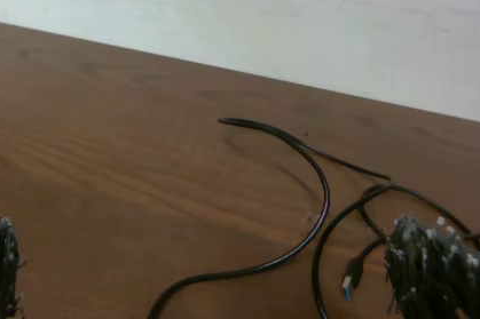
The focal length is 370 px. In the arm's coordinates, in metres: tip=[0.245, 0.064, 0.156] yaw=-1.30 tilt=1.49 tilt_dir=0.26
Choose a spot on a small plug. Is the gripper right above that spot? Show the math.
Small plug: pixel (353, 284)
Spot straight below the gripper: below the image
Gap right in the image ≈ 0.138 m
Gap up in the image ≈ 0.122 m
Image right, in the arm's axes = (cos(yaw), sin(yaw)) = (cos(-1.30), sin(-1.30)) = (0.267, -0.964)
Image up, in the arm's axes = (-sin(yaw), cos(yaw)) = (0.964, 0.267)
Move = gap right · image right + gap up · image up = 0.138 · (0.267, -0.964) + 0.122 · (0.964, 0.267) = (0.154, -0.100) m
Target = tip + move = (0.245, 0.064) + (0.154, -0.100) = (0.399, -0.036) m
Length of the move = √(0.154² + (-0.100)²) = 0.184 m
Lined up (within 0.02 m)? 0.184 ≥ 0.02, so no
